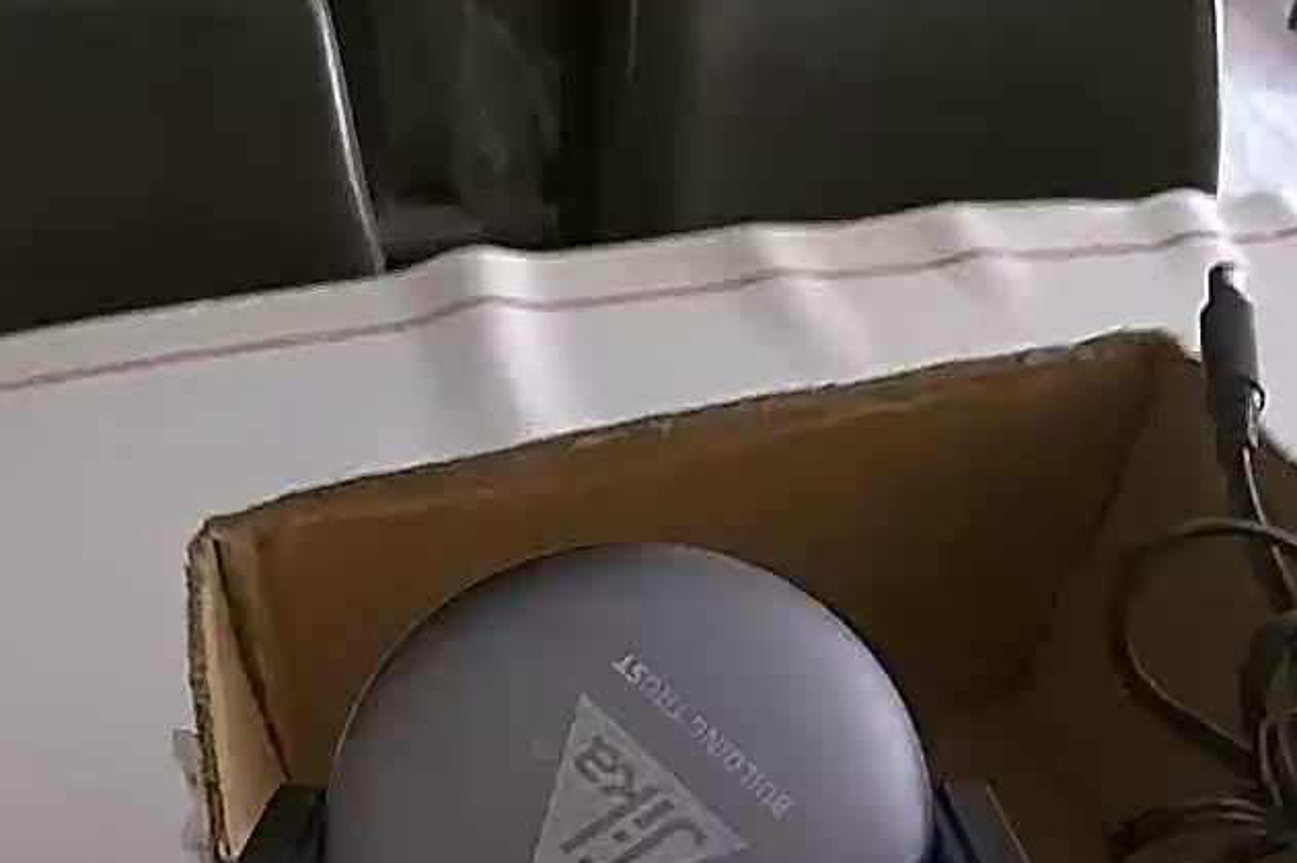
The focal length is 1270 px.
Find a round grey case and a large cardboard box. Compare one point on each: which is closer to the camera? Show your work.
Round grey case: at (623, 816), depth ~ 10.1 cm
Large cardboard box: at (967, 510), depth ~ 31.2 cm
Depths: 10.1 < 31.2
Closer: round grey case
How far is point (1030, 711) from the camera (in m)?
0.38
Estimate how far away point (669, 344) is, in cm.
51.0
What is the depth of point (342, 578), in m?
0.26
